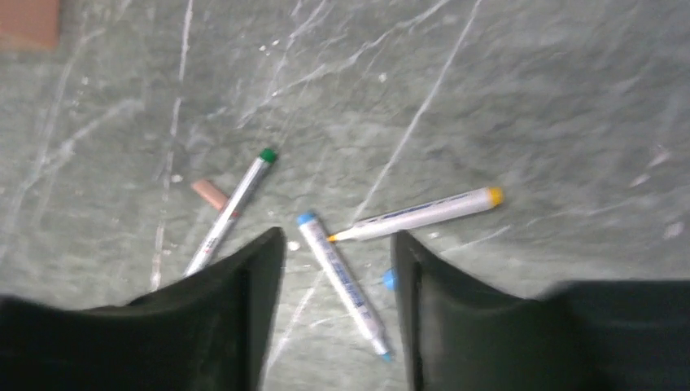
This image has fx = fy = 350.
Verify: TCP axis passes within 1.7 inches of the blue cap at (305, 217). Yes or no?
no
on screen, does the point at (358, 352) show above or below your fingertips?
below
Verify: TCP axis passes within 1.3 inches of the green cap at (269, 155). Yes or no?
no
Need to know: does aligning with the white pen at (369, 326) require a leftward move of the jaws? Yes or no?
no
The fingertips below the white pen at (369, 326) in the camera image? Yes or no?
no
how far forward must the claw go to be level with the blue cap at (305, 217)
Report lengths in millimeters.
61 millimeters
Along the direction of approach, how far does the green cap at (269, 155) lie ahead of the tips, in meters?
0.099 meters
